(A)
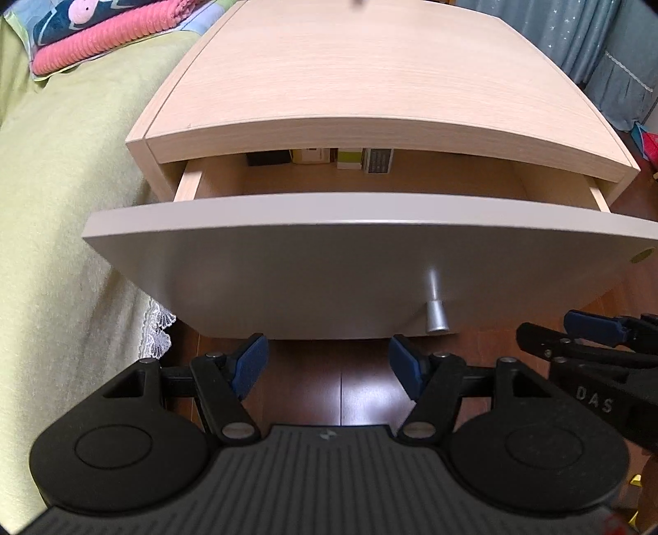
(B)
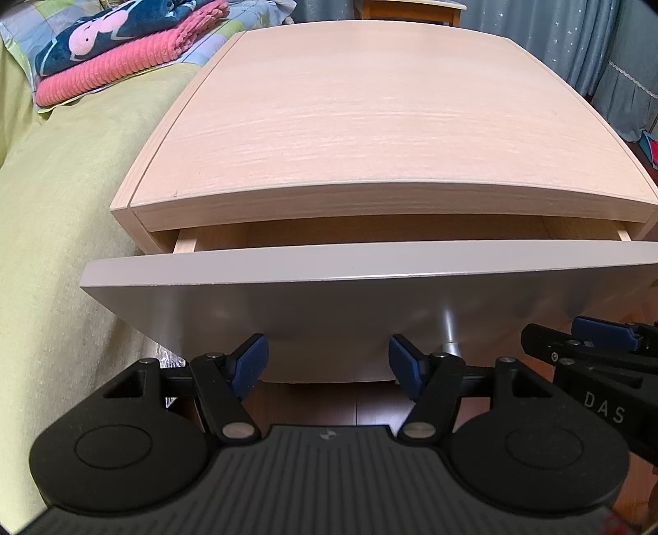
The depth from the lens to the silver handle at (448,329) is 14.3cm.
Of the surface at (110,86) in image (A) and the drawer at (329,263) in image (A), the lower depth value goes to the drawer at (329,263) in image (A).
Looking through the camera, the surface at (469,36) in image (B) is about 28.2cm away.
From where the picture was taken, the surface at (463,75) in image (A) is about 18.1cm away.
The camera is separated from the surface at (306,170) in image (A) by 29.1cm.
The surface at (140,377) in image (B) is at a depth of 8.2cm.
